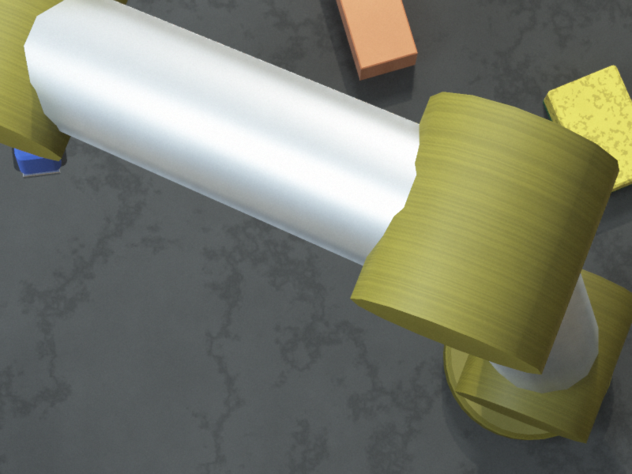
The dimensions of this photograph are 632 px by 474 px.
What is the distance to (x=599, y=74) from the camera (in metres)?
1.353

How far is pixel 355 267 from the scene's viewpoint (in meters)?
1.372

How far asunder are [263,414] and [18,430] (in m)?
0.187

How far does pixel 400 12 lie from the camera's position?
53.27 inches

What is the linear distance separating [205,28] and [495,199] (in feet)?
2.088

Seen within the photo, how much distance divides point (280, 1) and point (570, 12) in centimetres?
22.7

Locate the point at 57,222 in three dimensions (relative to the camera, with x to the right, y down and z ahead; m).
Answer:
(-0.200, -0.011, 1.378)

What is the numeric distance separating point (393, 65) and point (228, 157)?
20.77 inches

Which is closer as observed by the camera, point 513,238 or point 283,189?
point 513,238

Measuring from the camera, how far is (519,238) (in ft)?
2.618

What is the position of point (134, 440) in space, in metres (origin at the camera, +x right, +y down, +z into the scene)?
(-0.138, 0.155, 1.358)

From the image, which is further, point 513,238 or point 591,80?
point 591,80

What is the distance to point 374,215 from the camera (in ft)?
2.719

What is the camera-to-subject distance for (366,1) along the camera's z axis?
135.4 centimetres

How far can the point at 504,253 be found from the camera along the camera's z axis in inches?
31.35

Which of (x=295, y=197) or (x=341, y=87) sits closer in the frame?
(x=295, y=197)

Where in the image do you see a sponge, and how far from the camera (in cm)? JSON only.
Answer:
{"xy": [597, 115], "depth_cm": 134.9}

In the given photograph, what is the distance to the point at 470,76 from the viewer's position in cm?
139.0
